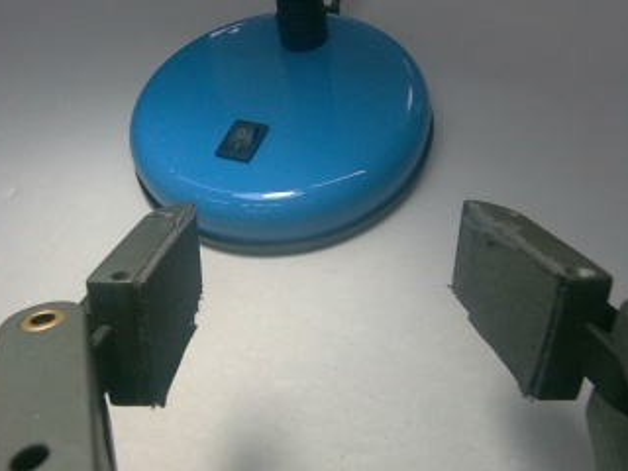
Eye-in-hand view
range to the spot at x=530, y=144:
198 millimetres
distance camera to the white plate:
not visible
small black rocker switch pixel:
x=240, y=138
